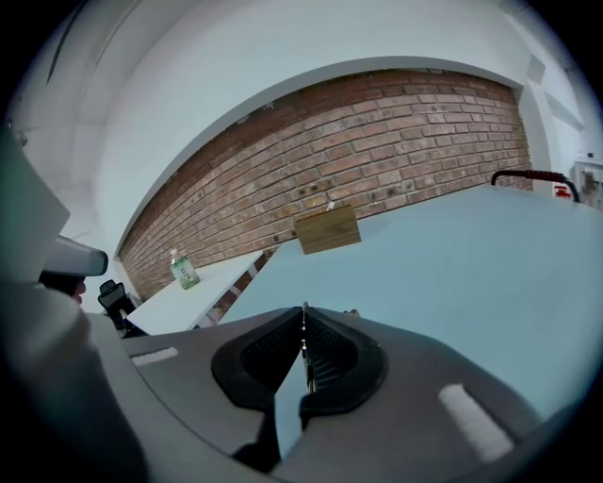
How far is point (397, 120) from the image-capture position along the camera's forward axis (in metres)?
0.453

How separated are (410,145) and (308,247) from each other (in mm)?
646

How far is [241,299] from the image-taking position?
332 mm

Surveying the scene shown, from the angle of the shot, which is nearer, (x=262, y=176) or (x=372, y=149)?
(x=372, y=149)

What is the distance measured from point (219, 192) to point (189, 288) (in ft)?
1.722

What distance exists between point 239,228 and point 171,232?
705 millimetres

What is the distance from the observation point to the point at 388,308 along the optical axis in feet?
0.570

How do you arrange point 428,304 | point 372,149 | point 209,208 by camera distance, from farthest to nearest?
point 209,208, point 372,149, point 428,304

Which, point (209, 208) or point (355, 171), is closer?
point (355, 171)

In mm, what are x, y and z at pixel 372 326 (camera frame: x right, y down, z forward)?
(41, 51, 71)

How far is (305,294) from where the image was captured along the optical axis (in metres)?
0.273

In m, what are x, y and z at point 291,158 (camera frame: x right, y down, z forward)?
(-0.054, -0.372, 0.596)

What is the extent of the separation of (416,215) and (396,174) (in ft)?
0.755

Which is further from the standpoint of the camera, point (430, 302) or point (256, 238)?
point (256, 238)

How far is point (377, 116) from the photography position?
467 millimetres

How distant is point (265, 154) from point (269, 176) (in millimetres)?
113

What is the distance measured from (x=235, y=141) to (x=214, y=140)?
5.74 inches

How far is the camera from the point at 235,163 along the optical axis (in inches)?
25.31

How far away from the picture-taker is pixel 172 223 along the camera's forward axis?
2.793 feet

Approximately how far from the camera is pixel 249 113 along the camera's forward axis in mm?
545

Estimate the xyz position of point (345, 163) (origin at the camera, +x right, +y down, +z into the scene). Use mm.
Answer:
(184, -332, 566)

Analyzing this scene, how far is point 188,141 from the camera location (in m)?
0.502

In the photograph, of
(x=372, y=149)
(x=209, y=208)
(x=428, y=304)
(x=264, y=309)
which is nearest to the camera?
(x=428, y=304)
